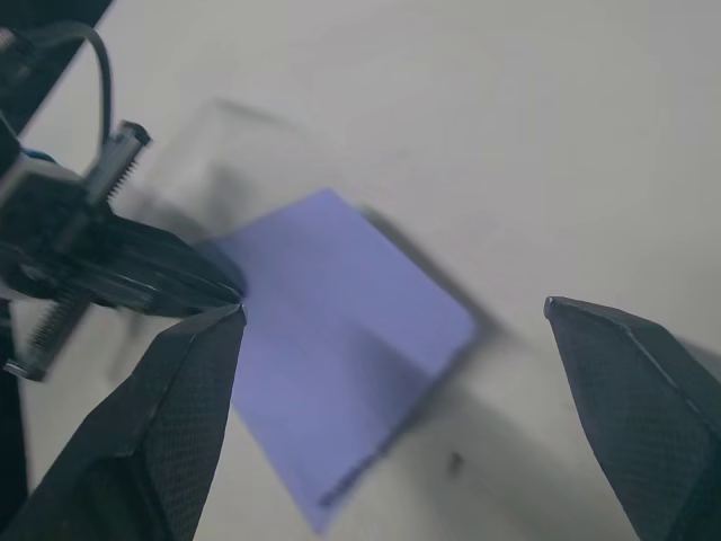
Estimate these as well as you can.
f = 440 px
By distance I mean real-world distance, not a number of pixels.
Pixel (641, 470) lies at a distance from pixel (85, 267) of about 195 mm.
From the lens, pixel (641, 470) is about 69 mm away.
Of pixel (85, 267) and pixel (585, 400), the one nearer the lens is pixel (585, 400).
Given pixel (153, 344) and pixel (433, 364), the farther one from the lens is pixel (433, 364).
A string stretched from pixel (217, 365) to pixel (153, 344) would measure 15 mm.
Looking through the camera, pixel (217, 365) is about 85 mm away.
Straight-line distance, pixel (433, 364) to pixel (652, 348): 67 mm.
